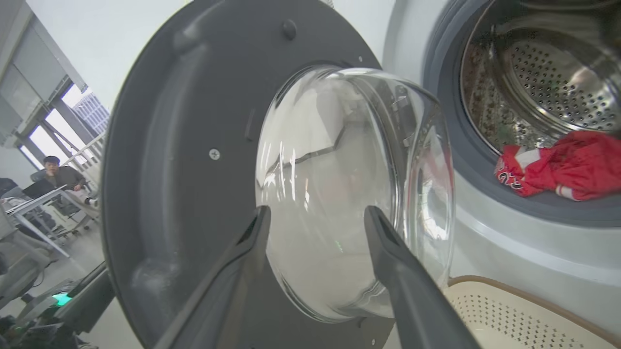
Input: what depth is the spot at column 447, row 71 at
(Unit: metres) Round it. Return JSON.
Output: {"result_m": 0.34}
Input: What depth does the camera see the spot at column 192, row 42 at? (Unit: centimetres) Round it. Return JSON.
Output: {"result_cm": 15}
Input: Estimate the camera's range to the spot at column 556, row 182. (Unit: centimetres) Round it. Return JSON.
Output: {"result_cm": 33}
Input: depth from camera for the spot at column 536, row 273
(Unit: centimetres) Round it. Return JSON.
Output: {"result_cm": 37}
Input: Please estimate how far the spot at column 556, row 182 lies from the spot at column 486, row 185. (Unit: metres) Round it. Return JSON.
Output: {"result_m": 0.09}
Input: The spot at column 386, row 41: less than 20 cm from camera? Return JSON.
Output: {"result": false}
